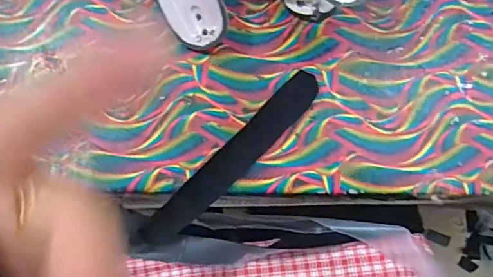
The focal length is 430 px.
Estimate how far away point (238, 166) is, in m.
0.313
